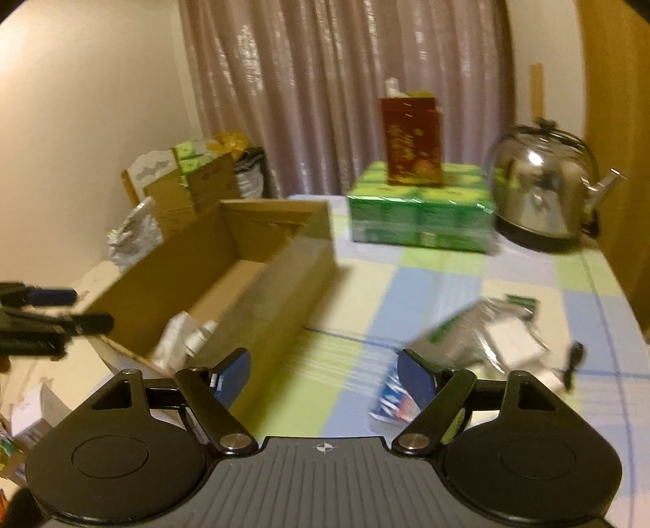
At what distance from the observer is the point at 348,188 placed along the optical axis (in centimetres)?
156.9

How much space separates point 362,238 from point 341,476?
0.540 m

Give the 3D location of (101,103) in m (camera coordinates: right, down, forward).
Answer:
(-1.200, -0.977, 1.122)

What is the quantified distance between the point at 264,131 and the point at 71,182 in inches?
43.69

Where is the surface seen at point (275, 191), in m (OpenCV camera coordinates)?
(-0.265, -0.527, 1.701)

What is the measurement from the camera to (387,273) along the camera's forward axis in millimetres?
494

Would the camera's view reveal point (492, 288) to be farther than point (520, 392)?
Yes

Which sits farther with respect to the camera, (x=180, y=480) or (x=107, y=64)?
(x=107, y=64)

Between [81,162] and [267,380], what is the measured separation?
1.617 m

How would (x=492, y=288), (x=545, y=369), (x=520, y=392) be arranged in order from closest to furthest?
(x=520, y=392) → (x=545, y=369) → (x=492, y=288)

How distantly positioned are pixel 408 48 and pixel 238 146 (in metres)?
1.015

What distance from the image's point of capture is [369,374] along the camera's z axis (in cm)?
34.5

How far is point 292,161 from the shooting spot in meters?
1.597

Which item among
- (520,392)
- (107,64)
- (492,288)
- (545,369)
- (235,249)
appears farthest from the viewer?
(107,64)

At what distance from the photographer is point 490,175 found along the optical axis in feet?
1.743

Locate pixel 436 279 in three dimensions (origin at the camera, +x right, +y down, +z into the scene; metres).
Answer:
(0.183, -0.005, 0.462)

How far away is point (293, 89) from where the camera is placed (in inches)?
53.07

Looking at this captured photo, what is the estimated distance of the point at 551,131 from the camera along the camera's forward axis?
0.414 metres

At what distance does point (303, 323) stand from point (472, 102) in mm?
1338

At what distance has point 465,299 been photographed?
0.417m

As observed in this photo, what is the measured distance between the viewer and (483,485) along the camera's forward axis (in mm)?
41

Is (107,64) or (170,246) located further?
(107,64)

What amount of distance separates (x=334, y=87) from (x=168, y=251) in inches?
50.26
